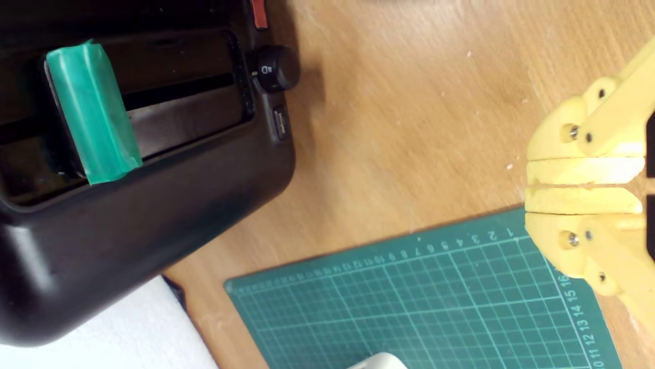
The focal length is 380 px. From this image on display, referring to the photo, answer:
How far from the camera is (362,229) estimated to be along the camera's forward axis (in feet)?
1.33

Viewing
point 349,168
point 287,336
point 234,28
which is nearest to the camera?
point 234,28

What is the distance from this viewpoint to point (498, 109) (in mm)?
293

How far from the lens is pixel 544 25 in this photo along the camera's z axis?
0.846 ft

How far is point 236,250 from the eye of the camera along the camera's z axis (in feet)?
1.75

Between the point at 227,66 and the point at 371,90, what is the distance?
0.423 feet

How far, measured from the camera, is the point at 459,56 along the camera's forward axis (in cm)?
29.2

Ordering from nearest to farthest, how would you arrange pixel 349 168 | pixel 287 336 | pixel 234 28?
pixel 234 28 → pixel 349 168 → pixel 287 336

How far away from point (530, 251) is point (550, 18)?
0.592 feet

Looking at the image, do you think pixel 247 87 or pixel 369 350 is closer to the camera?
pixel 247 87

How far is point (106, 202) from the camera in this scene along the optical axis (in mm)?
207

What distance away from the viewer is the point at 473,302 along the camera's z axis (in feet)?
1.20

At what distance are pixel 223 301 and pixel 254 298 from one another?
7.8 cm

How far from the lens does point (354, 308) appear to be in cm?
45.3

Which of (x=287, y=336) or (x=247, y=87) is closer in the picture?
(x=247, y=87)

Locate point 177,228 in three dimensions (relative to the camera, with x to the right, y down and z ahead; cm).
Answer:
(-9.3, 2.2, 25.3)

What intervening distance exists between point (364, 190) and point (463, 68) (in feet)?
0.47

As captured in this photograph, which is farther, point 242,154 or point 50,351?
point 50,351

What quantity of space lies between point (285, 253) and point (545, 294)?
284 mm

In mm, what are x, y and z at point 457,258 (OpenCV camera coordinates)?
(133, 59, 356)

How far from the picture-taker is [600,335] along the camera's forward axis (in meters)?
0.32

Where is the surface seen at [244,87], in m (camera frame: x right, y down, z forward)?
(-0.056, -0.083, 0.295)

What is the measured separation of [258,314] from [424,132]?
0.37 m
